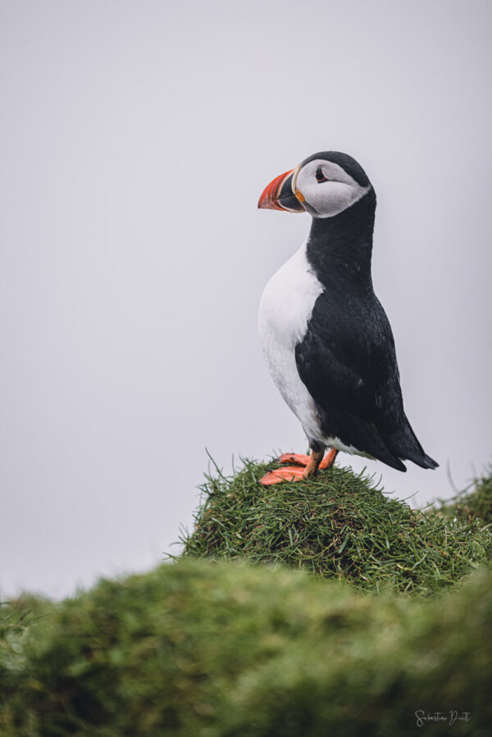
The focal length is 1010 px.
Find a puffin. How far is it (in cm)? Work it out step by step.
Pixel: (332, 325)
Endpoints: (315, 153), (347, 451)
Size in the image = sqrt((347 - 315)^2 + (451 - 153)^2) = 300 px
True size ≈ 18.5 cm
Depth = focal length * true size / size in the image = 1010 * 18.5 / 300 = 62.3 cm
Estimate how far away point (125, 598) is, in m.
0.429
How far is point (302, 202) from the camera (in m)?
0.632
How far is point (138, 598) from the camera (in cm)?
42.8
